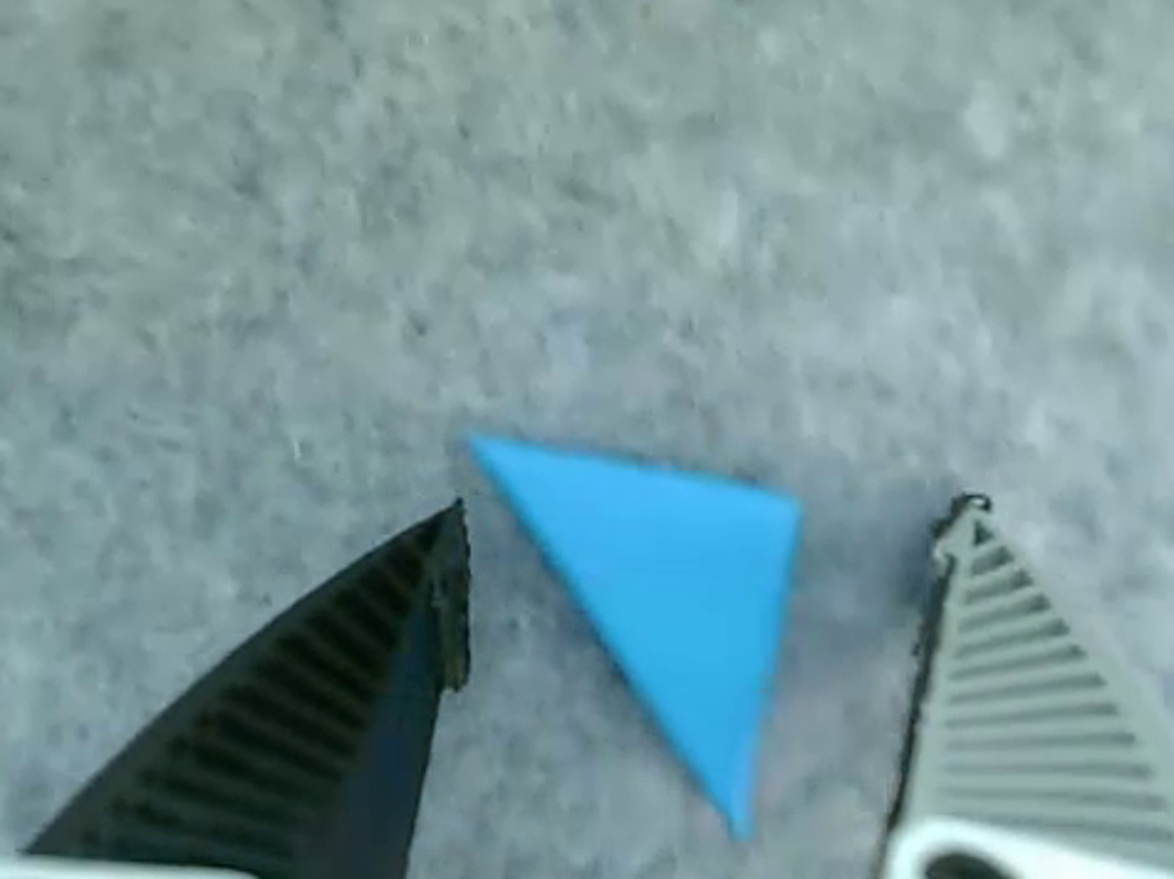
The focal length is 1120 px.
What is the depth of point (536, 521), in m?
0.113
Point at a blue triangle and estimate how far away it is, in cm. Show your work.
Pixel: (660, 578)
Edge pixels: (606, 640), (799, 510)
Span in pixels = √((799 − 606)² + (640 − 510)²) = 233 px
Physical span ≈ 2.3 cm
Distance = focal length × physical span ÷ span in pixels = 1120 × 2.3 ÷ 233 = 11.1 cm
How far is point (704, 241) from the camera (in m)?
0.122
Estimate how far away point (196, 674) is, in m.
0.123
